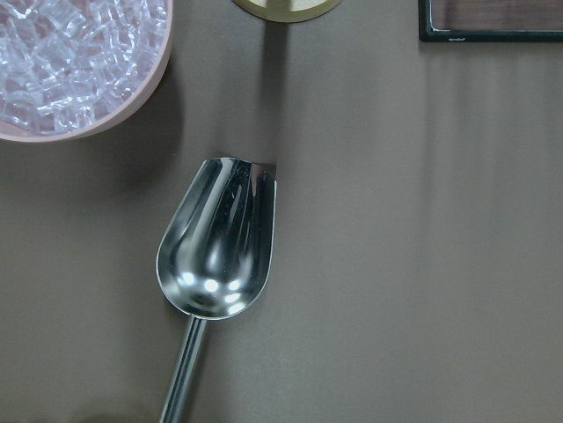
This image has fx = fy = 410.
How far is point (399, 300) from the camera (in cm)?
37.8
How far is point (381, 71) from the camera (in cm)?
37.7
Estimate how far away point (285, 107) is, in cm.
37.5
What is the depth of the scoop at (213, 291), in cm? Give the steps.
True size ≈ 8.2 cm
Opposite edges: (161, 287), (257, 295)
Size in pixels = √((257 - 161)² + (295 - 287)²) = 96 px
Distance from the camera = focal length × true size / size in pixels = 410 × 8.2 / 96 = 35.0 cm
